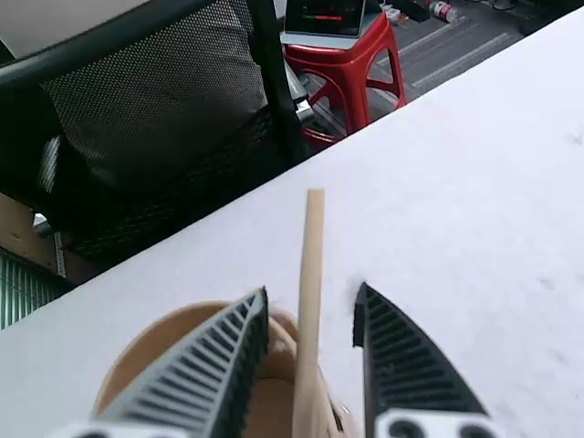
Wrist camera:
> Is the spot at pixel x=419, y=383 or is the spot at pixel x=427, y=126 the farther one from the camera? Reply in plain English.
Of the pair the spot at pixel x=419, y=383 and the spot at pixel x=427, y=126, the one farther out is the spot at pixel x=427, y=126.
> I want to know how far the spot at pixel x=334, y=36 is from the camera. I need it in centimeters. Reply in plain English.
Along the camera's viewing axis, the spot at pixel x=334, y=36 is 122.1 cm out.
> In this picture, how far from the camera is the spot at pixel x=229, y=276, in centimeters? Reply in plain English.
Measured from the camera, the spot at pixel x=229, y=276 is 39.6 cm away.
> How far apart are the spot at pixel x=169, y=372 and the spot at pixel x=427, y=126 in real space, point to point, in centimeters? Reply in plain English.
Taking depth into account, the spot at pixel x=169, y=372 and the spot at pixel x=427, y=126 are 39.9 cm apart.
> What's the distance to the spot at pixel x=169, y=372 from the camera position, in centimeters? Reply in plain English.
The spot at pixel x=169, y=372 lies at roughly 9.2 cm from the camera.
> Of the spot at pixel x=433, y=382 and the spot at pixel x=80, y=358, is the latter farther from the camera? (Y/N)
Y
